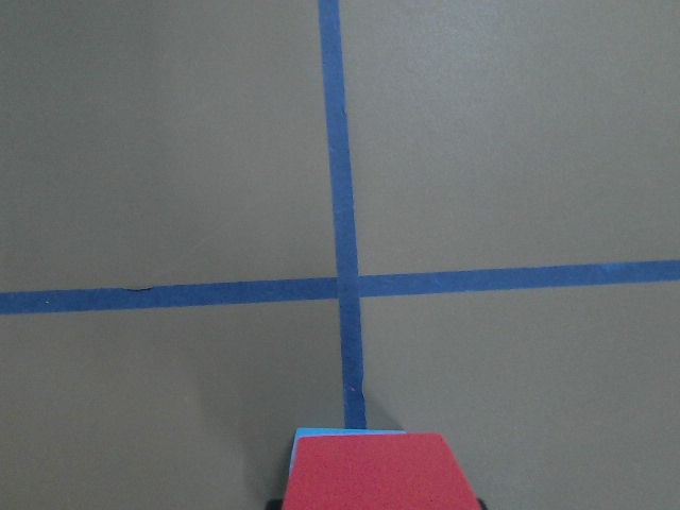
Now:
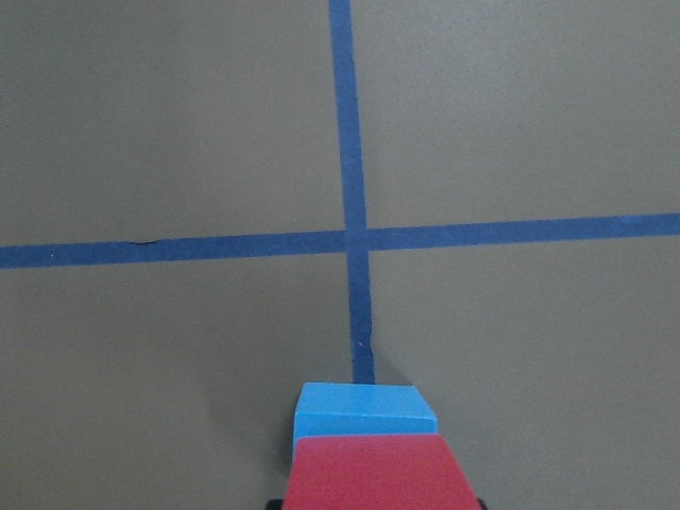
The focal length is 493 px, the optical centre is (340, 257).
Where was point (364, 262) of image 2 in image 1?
[356, 309]
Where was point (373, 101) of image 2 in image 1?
[364, 151]
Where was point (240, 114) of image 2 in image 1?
[235, 163]
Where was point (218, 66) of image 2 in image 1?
[213, 116]
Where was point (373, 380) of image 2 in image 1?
[364, 425]
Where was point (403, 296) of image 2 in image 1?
[393, 342]
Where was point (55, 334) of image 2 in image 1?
[49, 380]
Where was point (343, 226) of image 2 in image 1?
[335, 273]
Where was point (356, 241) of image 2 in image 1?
[348, 288]
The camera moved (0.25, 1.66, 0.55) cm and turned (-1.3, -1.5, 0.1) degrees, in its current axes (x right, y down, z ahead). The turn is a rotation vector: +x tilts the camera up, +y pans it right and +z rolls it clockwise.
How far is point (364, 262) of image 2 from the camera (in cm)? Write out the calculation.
Same point in image 1: (356, 309)
Lens distortion: small
Without the rotation = (356, 309) rotated by (1.3, 1.5, -0.1) degrees = (369, 298)
Parallax in y = 298 - 262 = 36 px
Pixels from centre = 298 - 257 = 41 px
Depth = (focal length · move down - pixels from centre · move ahead) / parallax = (493 · 1.66 - 41 · 0.55) / 36 = (818.38 - 22.55) / 36 = 795.83 / 36 = 22.1 cm
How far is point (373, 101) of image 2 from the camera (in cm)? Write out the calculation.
Same point in image 1: (364, 151)
Lens distortion: small
Without the rotation = (364, 151) rotated by (1.3, 1.5, -0.1) degrees = (377, 139)
Parallax in y = 139 - 101 = 38 px
Pixels from centre = 139 - 257 = -118 px
Depth = (focal length · move down - pixels from centre · move ahead) / parallax = (493 · 1.66 - (-118) · 0.55) / 38 = (818.38 - (-64.9)) / 38 = 883.28 / 38 = 23.2 cm
